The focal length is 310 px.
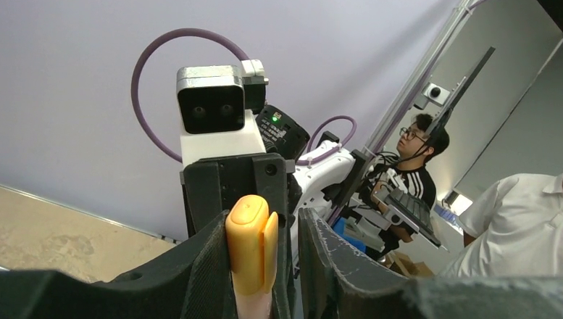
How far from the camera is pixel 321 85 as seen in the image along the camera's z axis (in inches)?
28.96

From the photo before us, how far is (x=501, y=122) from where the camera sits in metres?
2.92

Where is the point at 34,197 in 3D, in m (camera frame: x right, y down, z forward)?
(-0.509, 0.078, 0.642)

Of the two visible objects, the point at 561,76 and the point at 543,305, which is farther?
the point at 561,76

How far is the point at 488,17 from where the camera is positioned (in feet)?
8.34

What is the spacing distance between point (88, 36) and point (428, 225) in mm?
816

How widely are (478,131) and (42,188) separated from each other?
10.767ft

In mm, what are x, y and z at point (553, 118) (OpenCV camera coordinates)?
(2318, -348, 2577)

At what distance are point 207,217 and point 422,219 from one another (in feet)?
2.11

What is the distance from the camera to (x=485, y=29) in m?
2.57

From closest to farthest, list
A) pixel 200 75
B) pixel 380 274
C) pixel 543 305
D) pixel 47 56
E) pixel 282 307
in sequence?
pixel 543 305, pixel 380 274, pixel 282 307, pixel 200 75, pixel 47 56

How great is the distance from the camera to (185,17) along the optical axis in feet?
2.06

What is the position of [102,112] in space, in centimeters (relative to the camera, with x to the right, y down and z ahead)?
(-37.9, -10.1, 66.2)

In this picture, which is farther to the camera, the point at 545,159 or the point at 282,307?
the point at 545,159

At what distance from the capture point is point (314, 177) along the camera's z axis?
43.6 cm

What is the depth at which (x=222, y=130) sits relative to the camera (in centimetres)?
21.8

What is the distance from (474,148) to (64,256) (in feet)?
10.85

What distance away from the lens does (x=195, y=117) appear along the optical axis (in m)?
0.21

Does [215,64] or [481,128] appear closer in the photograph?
[215,64]

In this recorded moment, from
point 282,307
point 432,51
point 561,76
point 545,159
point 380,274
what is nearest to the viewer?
point 380,274

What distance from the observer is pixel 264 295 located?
14.2 centimetres

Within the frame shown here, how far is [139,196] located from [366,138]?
584 mm

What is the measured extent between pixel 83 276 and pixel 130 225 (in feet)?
0.74
